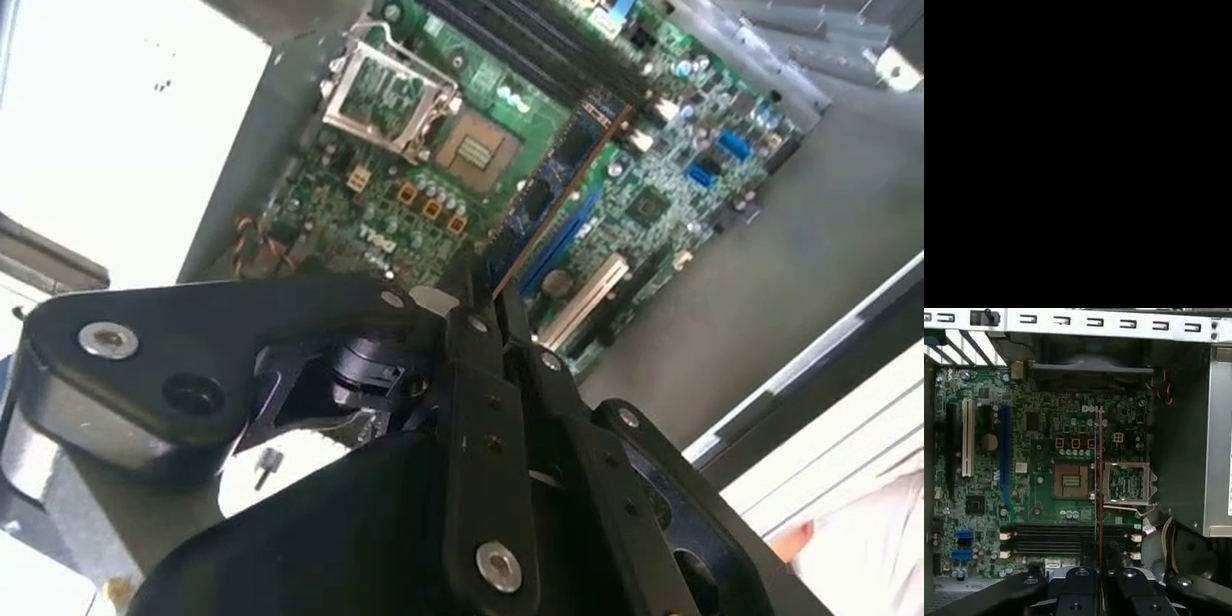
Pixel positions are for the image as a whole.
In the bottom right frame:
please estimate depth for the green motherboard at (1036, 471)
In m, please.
0.372 m
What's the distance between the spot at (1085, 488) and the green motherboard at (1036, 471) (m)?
0.061 m
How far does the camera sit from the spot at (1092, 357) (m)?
0.230 m
